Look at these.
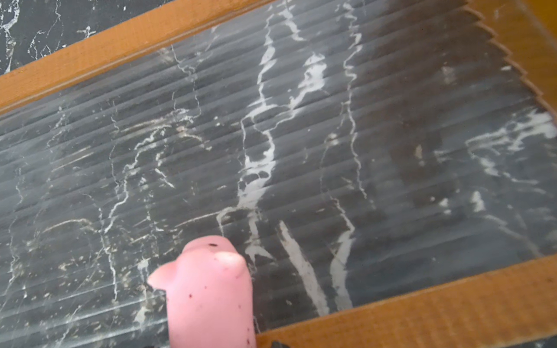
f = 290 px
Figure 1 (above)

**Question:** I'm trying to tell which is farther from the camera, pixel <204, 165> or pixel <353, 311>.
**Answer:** pixel <204, 165>

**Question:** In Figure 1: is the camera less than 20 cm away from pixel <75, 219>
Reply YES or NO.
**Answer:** YES

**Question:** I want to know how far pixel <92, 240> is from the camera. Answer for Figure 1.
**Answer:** about 13.4 cm

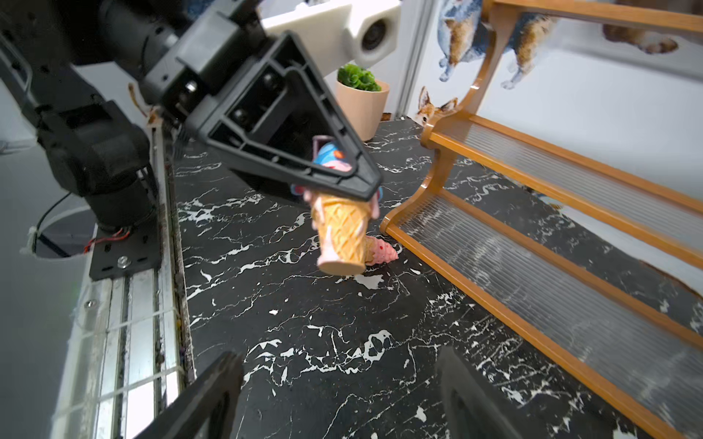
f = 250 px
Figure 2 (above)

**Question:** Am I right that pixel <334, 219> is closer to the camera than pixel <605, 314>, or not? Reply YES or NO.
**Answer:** YES

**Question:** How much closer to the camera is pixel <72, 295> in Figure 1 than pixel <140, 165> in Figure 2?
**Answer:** 18.3 cm

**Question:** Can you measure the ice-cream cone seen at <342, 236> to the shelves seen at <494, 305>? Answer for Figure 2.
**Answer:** about 29.2 cm

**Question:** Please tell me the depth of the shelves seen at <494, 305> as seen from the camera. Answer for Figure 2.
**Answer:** about 31.0 cm

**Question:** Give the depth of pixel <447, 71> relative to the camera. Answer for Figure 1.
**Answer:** about 16.2 cm

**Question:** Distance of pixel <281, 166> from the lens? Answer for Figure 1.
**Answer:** about 14.7 cm

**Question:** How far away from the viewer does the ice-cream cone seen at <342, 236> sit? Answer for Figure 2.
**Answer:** about 11.2 cm

